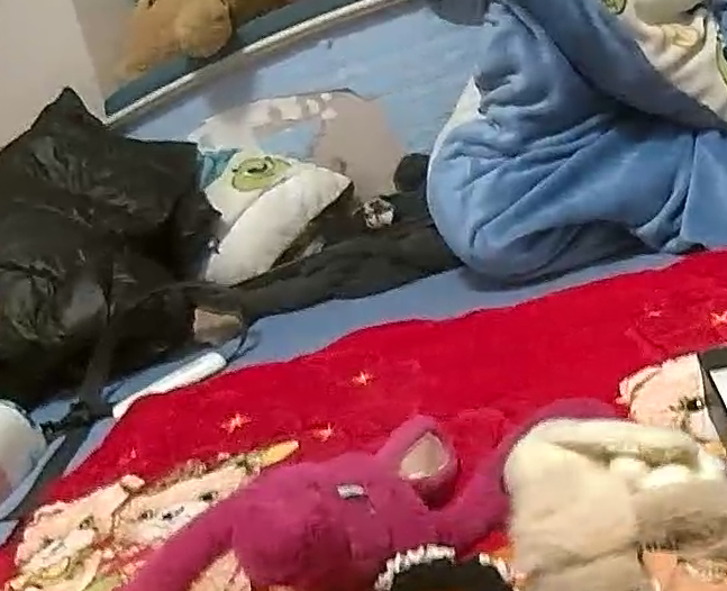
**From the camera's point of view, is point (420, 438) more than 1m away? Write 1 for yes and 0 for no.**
0

